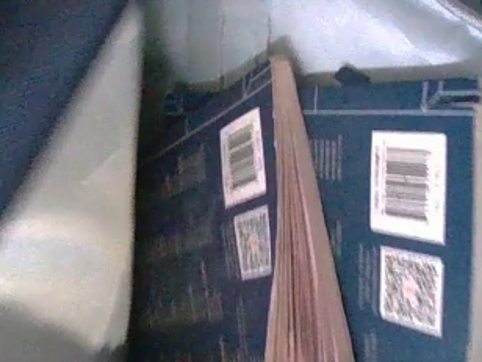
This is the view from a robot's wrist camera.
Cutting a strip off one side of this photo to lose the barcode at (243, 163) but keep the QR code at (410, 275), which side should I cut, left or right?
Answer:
left
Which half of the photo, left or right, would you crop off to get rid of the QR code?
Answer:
right
